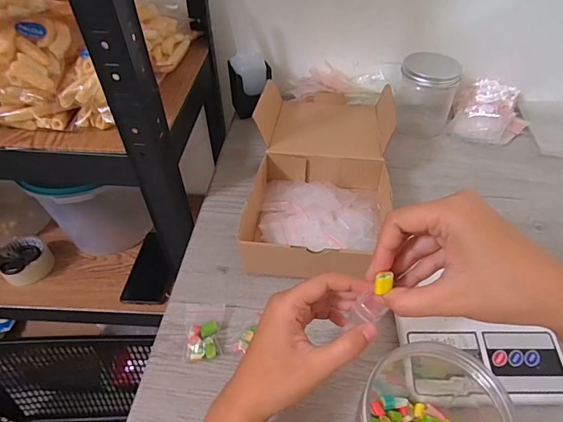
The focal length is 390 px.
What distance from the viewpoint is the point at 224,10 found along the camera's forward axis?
645 mm

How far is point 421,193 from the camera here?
21.49 inches

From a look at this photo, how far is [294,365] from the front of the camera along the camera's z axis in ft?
0.871

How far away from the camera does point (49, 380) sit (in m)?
1.051

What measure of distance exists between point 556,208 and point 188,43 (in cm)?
59.0

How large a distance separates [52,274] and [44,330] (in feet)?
1.138

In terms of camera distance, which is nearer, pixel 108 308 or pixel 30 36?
pixel 30 36

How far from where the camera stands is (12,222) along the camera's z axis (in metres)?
0.909

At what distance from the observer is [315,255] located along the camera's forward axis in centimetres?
40.2

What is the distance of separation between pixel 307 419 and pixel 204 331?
0.128 meters

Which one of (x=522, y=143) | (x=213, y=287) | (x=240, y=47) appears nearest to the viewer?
(x=213, y=287)

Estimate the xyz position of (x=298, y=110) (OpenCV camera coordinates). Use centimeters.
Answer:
(2.9, -16.0, 62.4)

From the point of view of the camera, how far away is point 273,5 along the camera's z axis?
645 millimetres

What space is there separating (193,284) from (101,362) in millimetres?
760

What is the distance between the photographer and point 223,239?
1.611ft

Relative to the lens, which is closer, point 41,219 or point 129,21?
point 129,21

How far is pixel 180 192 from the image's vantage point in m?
0.537

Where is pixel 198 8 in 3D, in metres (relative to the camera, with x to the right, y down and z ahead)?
(-0.130, -0.321, 0.635)

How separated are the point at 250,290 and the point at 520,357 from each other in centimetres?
27.5

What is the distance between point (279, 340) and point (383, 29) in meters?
0.559

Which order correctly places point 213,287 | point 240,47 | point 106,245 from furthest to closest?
point 106,245 → point 240,47 → point 213,287

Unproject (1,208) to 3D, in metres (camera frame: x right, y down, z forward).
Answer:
(-0.613, -0.005, 0.914)

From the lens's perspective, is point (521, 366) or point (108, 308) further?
point (108, 308)
